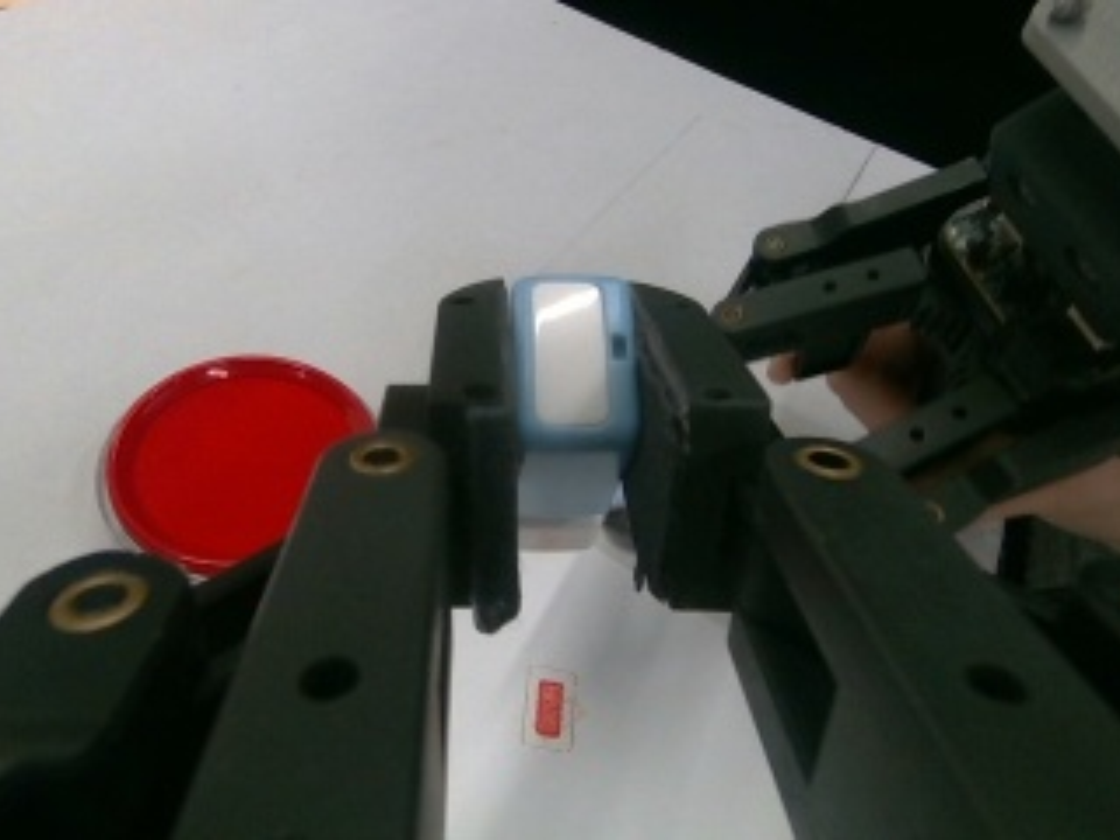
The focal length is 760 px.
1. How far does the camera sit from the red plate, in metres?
0.213 meters
